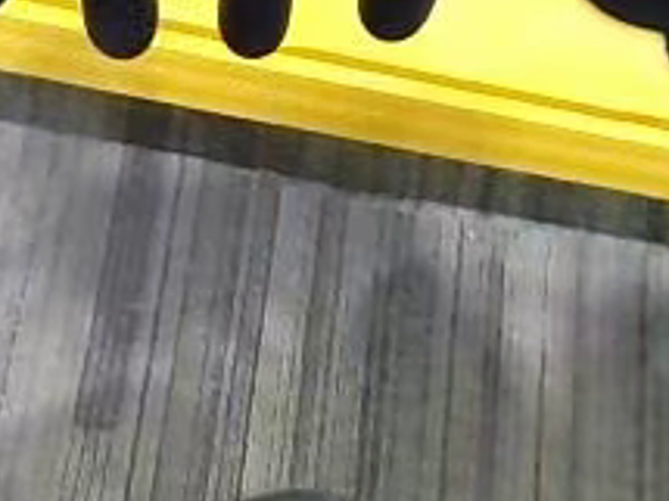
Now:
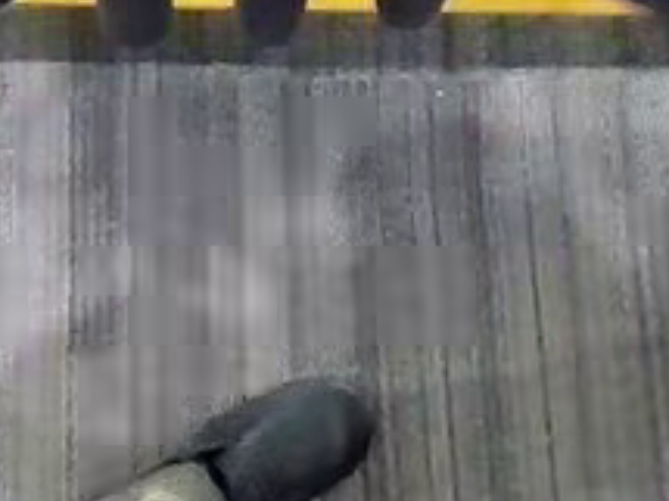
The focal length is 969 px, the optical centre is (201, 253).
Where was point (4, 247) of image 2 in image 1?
[28, 309]
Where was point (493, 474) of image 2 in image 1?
out of view
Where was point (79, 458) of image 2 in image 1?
out of view
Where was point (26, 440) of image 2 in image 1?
out of view
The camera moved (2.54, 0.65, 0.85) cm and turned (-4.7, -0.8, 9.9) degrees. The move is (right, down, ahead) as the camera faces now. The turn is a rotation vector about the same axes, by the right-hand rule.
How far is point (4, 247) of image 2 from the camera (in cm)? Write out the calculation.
Same point in image 1: (28, 309)
Lens distortion: small
With the camera's turn undone = (28, 309) rotated by (4.7, 0.8, -9.9) degrees = (48, 257)
Parallax in x = 48 − 4 = 44 px
Pixels from centre = 48 − 201 = -153 px
Depth = (focal length × move right − pixels from centre × move ahead) ÷ parallax = (969 × 2.54 − (-153) × 0.85) ÷ 44 = (2461.26 − (-130.05)) ÷ 44 = 2591.31 ÷ 44 = 58.9 cm
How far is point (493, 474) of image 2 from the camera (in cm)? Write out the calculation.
Same point in image 1: out of view, so can't triangulate
Depth ≈ 58.1 cm
